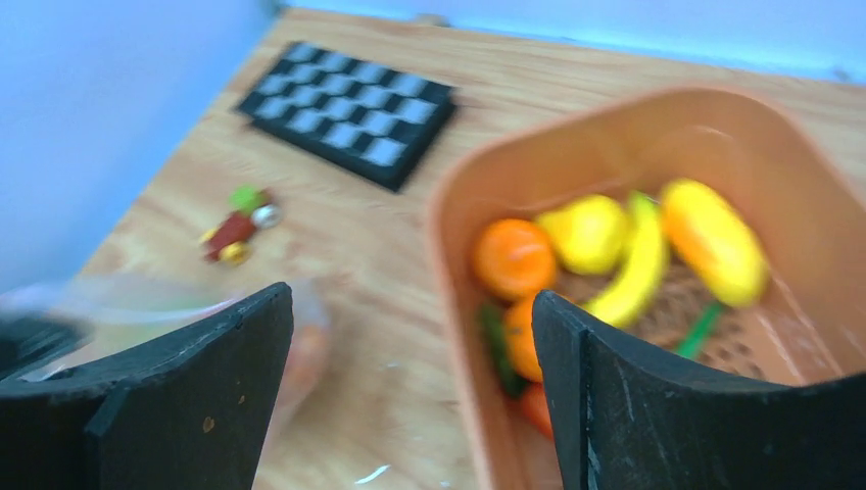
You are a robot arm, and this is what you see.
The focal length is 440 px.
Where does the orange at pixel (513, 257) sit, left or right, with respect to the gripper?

right

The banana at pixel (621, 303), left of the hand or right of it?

right

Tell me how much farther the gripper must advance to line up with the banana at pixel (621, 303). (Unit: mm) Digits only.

120

